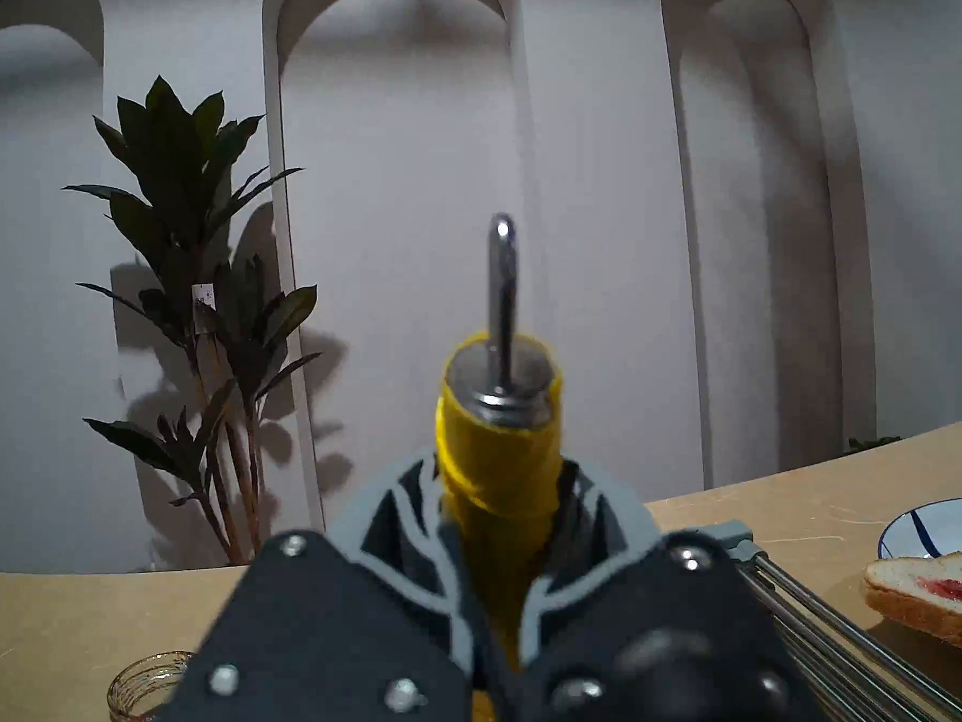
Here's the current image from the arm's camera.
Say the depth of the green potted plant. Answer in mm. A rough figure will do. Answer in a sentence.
The green potted plant is at a depth of 1377 millimeters.
